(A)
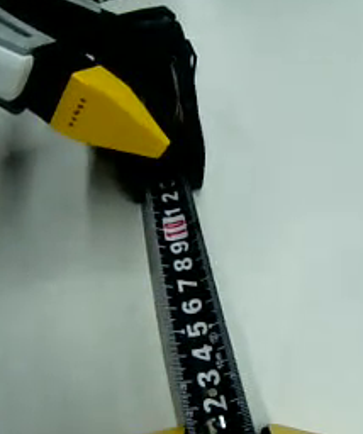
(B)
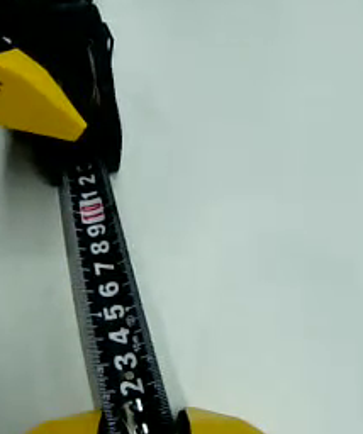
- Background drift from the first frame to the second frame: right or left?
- Left.
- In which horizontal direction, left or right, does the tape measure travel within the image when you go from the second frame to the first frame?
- Right.
